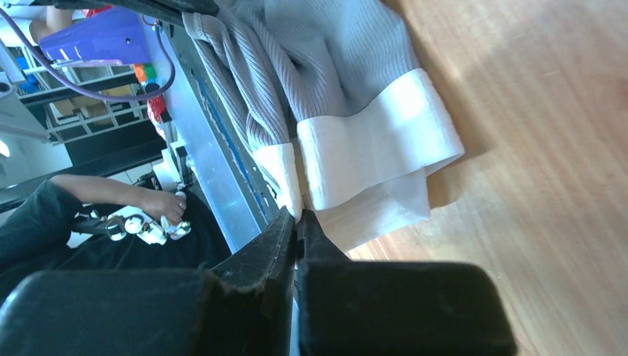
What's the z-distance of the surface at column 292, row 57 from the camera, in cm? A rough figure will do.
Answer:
roughly 15 cm
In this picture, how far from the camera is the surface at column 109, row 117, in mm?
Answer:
roughly 4375 mm
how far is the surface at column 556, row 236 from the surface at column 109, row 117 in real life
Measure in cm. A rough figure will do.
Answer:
roughly 522 cm
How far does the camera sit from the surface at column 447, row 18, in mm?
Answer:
roughly 108 mm
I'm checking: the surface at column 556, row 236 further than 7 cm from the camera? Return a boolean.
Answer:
true
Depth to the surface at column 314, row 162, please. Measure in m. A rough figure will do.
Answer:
roughly 0.13 m
